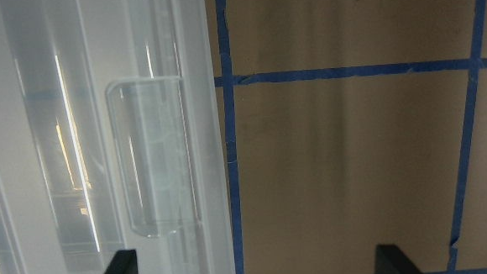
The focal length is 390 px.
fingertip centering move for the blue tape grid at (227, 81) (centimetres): left by 1.0 / up by 6.6
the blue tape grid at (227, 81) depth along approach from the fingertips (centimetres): 22.2
